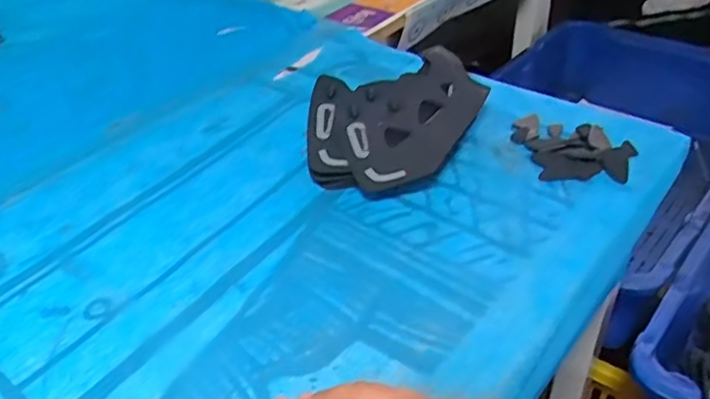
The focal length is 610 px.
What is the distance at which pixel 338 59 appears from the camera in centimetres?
77.3

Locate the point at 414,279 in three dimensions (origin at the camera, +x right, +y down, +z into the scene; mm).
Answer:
(45, 60, 461)

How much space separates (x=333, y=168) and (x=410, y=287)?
0.151 m

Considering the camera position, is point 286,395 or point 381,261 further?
point 381,261

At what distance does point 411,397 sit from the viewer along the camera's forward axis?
1.149 feet

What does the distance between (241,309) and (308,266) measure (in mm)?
63

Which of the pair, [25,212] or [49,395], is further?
[25,212]

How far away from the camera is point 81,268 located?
50.7 cm

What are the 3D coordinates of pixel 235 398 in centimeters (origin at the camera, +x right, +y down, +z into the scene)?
(-7.6, 12.7, 39.0)

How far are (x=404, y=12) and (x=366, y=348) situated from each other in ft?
2.054

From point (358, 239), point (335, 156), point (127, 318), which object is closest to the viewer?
point (127, 318)

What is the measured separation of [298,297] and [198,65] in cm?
49.8

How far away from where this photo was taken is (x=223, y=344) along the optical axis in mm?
426

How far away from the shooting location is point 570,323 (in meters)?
0.430

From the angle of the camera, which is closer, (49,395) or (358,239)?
(49,395)

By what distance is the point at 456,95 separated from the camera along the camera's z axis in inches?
23.84

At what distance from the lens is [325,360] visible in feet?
1.343

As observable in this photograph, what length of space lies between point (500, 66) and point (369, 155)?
982mm

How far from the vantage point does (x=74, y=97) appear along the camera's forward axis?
80.7 cm

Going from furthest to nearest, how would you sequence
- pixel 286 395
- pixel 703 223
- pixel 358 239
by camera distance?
1. pixel 703 223
2. pixel 358 239
3. pixel 286 395

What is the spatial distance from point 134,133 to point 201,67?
17.3cm

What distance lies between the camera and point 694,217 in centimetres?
84.4

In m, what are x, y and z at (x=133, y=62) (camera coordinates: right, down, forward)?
(-0.318, -0.198, 0.879)
